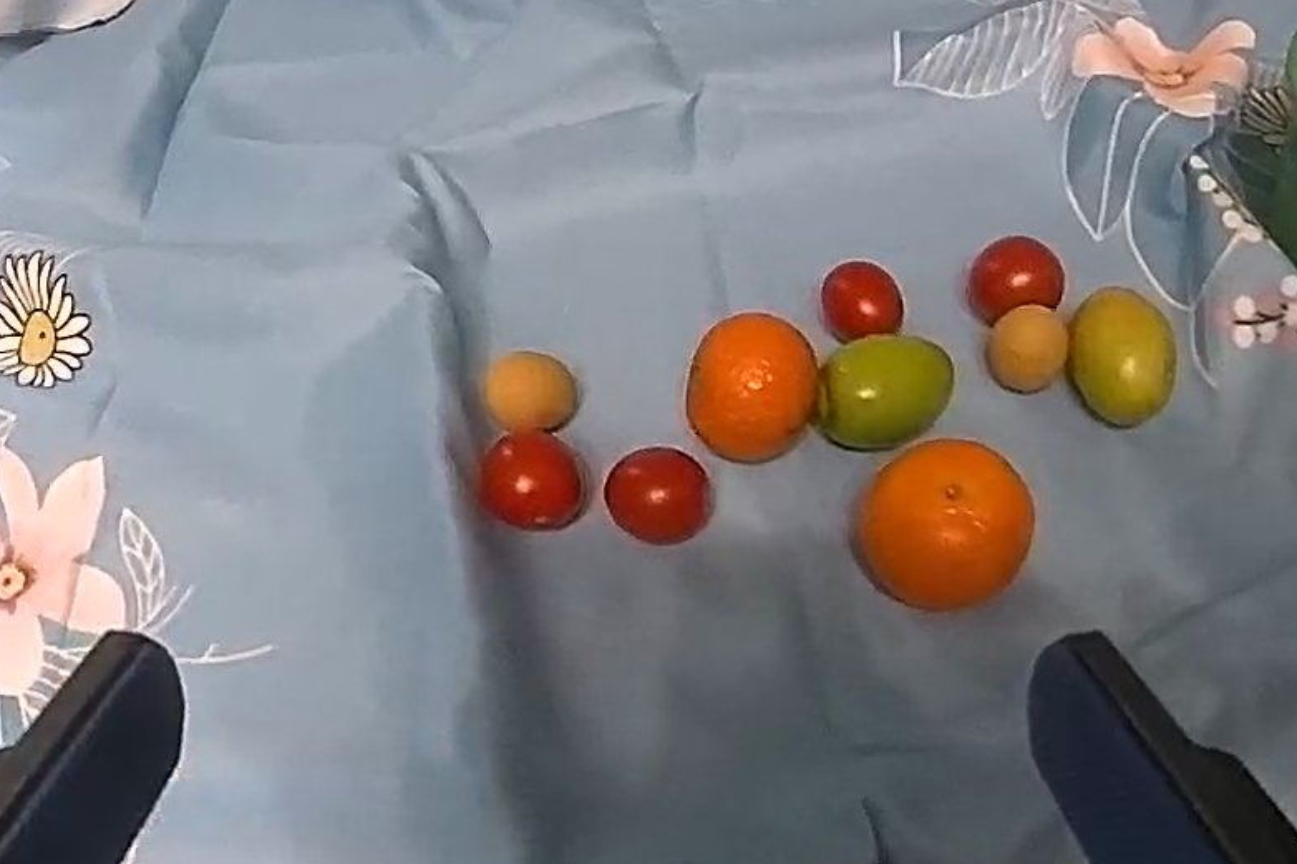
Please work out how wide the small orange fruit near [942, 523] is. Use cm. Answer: 4.6
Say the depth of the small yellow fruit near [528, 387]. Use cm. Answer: 30.8
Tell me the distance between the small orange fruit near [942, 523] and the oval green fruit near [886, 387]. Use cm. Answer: 5.5
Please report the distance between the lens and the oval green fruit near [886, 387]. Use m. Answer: 0.287
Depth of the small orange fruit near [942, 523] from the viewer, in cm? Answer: 24.3
